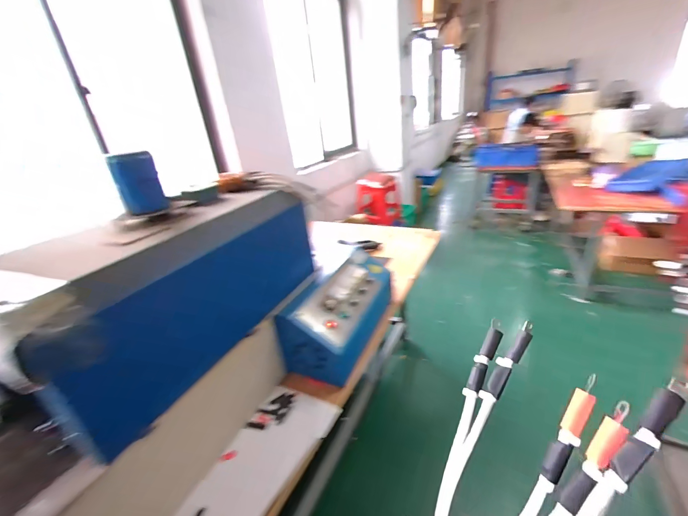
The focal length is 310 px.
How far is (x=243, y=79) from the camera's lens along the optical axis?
2008 mm

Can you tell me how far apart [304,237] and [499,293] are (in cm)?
214.0

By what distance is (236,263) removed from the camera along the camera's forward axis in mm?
748

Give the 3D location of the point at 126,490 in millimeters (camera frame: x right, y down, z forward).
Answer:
(-397, 425, 571)

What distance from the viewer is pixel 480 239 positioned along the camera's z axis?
8.874 feet

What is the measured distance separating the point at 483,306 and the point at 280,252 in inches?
84.80

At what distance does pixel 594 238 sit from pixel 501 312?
2.752 ft

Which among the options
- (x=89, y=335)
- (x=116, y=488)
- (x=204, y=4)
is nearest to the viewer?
(x=89, y=335)

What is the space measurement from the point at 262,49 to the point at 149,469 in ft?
7.642

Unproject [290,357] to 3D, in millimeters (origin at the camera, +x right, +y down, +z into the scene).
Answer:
(-160, 296, 933)

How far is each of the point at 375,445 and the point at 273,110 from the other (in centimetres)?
229.3

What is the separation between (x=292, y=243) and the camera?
95.5 cm

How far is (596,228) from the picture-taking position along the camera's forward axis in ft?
7.606

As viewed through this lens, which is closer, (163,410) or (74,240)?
(163,410)

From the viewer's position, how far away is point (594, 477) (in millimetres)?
231

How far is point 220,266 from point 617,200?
2.601 metres

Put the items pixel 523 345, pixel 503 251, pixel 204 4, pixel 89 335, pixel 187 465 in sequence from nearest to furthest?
1. pixel 523 345
2. pixel 89 335
3. pixel 187 465
4. pixel 204 4
5. pixel 503 251

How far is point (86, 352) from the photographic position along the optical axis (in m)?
0.486

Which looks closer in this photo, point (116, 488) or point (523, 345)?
point (523, 345)

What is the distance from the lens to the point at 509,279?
8.607 ft

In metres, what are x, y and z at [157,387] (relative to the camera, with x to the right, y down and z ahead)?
(-0.362, 0.252, 0.607)

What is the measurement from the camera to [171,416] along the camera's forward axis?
64.8 centimetres
